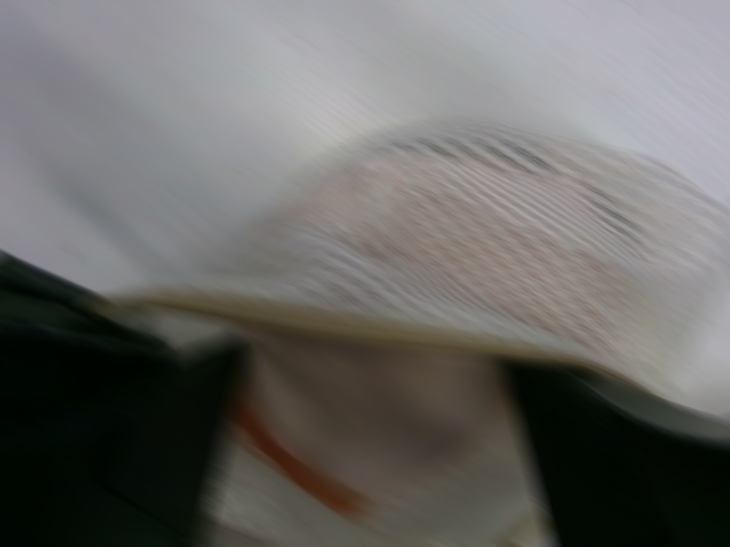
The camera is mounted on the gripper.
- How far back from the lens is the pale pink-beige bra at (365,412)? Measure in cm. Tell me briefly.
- It's 14.0 cm away.
